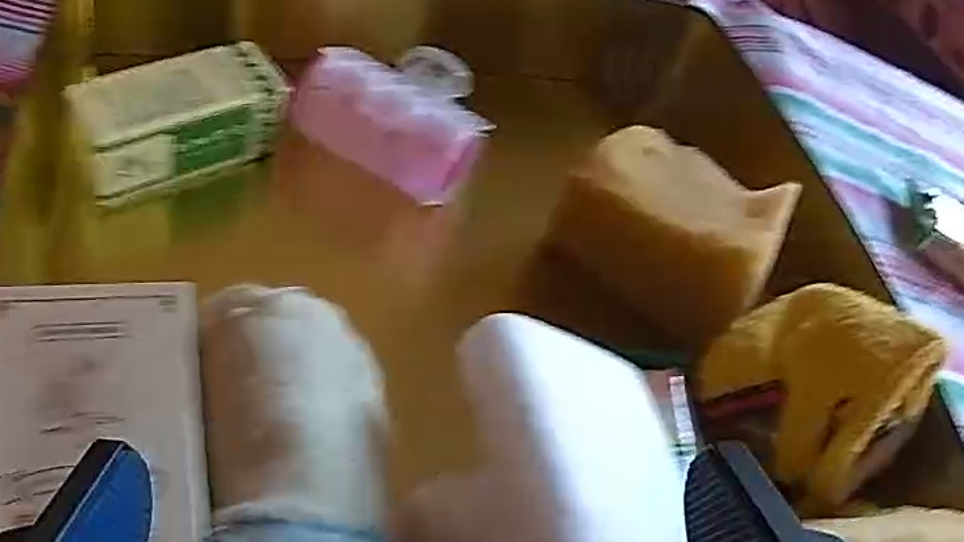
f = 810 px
(1) Swinging the camera left or right would put the white box located at column 63, row 365 closer to the centre of view. Which is it?
1. left
2. right
Solution: 1.
(2) Which of the image's two halves, left or right, should you print if you want the yellow sponge block located at column 656, row 222 in the print?
1. left
2. right
Solution: 2.
(3) Is the yellow sponge block located at column 656, row 222 farther from the right or left edge of the photo?
1. right
2. left
Solution: 2.
(4) Pushed sideways the short way to the frame's border, which border does the white box located at column 63, row 365 hit, left or right?
1. left
2. right
Solution: 1.
